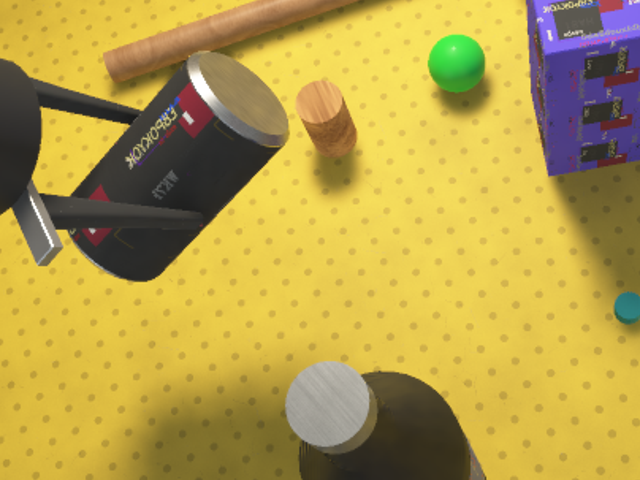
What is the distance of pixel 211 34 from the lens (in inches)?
29.98

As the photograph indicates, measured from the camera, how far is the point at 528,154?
0.698 metres

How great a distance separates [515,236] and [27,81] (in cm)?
35.2

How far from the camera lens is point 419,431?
42.6 centimetres

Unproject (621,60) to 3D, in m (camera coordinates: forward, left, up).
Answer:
(0.552, -0.168, 0.100)

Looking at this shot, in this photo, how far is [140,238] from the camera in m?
0.543

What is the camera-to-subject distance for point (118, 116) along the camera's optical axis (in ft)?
1.809

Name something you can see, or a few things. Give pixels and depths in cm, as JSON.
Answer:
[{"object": "cylinder", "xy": [327, 118], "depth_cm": 67.9}, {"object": "bottle", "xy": [387, 461], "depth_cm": 40.9}, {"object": "ball", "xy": [457, 62], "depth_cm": 69.1}]

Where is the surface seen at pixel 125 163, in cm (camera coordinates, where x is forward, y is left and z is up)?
(53.2, 9.9, 3.9)

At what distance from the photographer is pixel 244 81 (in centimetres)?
53.9

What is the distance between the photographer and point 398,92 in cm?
73.7

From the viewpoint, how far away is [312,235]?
0.712 metres
